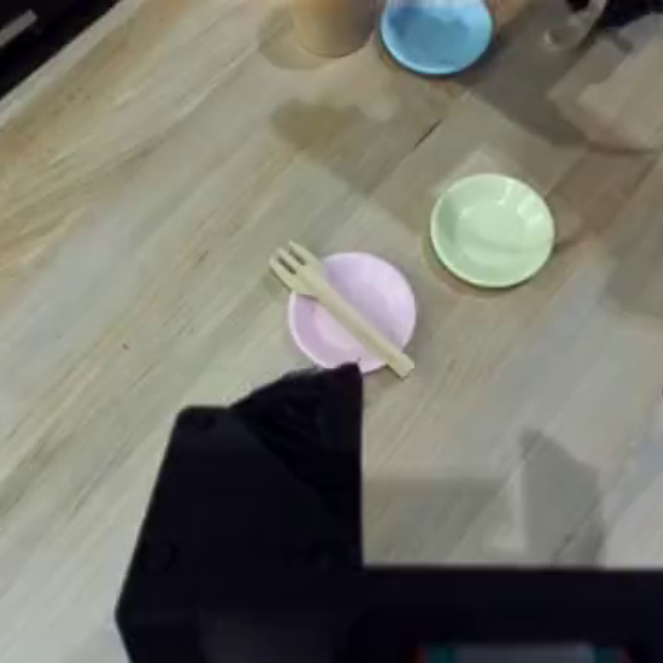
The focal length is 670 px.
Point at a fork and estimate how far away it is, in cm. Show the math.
Position in the image: (343, 312)
Opposite edges: (278, 248), (405, 376)
Size in pixels = √((405 − 278)² + (376 − 248)²) = 180 px
Real size ≈ 11.4 cm
Distance = focal length × real size ÷ size in pixels = 670 × 11.4 ÷ 180 = 42.4 cm
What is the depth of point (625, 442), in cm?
40.4
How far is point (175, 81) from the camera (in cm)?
47.3
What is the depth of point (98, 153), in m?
0.455
